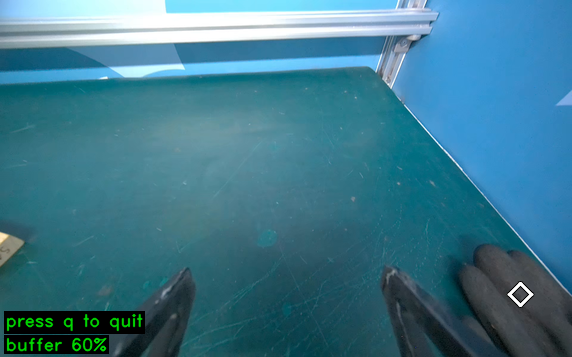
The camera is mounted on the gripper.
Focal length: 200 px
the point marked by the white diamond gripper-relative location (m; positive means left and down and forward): -0.163, +0.048, +0.032
